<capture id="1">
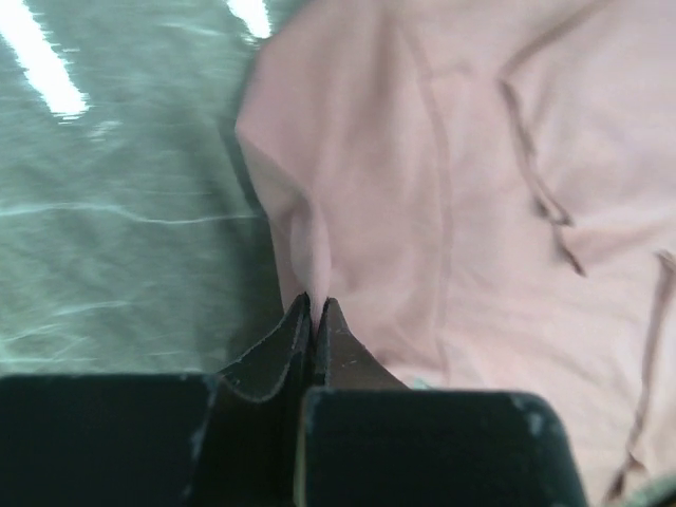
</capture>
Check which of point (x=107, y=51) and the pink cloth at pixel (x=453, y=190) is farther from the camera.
I'd go with the pink cloth at pixel (x=453, y=190).
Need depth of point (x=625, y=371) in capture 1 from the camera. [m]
0.360m.
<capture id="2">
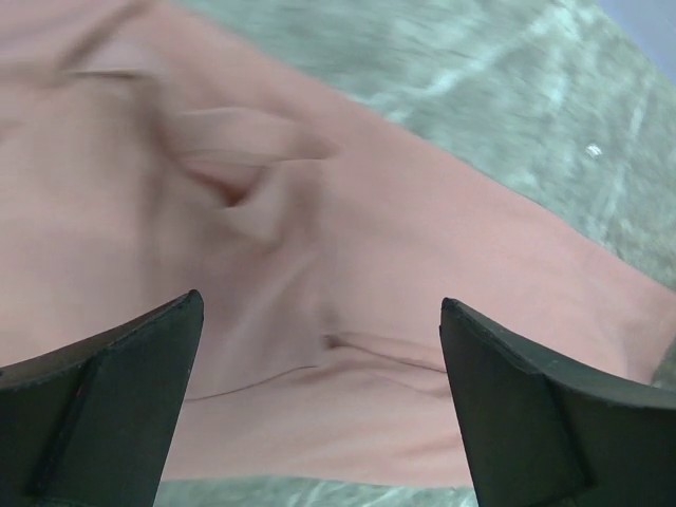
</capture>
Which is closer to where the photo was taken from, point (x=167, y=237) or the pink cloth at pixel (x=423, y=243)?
Should be point (x=167, y=237).
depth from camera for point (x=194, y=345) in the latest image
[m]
Point (x=194, y=345) in the latest image sits about 0.144m away.
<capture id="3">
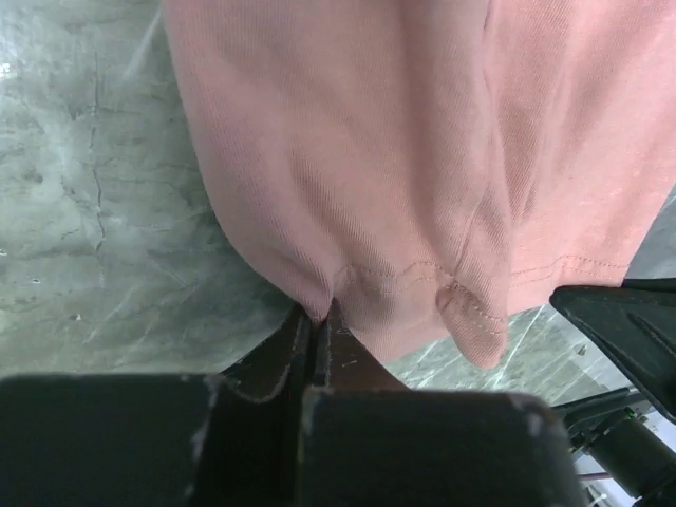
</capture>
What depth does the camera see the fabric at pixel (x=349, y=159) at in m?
The fabric at pixel (x=349, y=159) sits about 0.121m away.
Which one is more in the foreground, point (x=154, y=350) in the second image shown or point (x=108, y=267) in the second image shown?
The nearer one is point (x=154, y=350) in the second image shown.
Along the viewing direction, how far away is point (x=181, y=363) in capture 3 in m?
I'd estimate 0.142m.
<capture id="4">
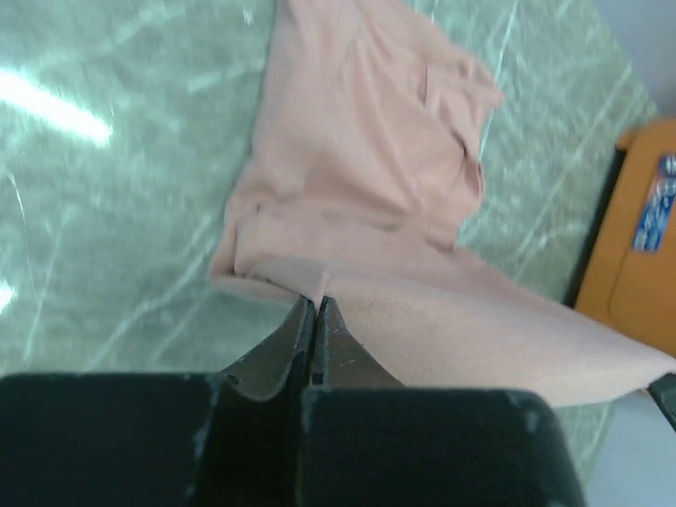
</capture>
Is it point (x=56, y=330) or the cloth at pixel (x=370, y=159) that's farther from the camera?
That would be the cloth at pixel (x=370, y=159).
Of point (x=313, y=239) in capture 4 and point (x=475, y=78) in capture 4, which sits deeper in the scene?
Point (x=475, y=78) in capture 4.
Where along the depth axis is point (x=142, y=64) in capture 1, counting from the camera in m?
Roughly 0.136m.
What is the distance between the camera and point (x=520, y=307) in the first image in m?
Roughly 0.266m from the viewpoint.
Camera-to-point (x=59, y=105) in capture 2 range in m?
0.185m or so.
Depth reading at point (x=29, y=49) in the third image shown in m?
Close to 0.079m.
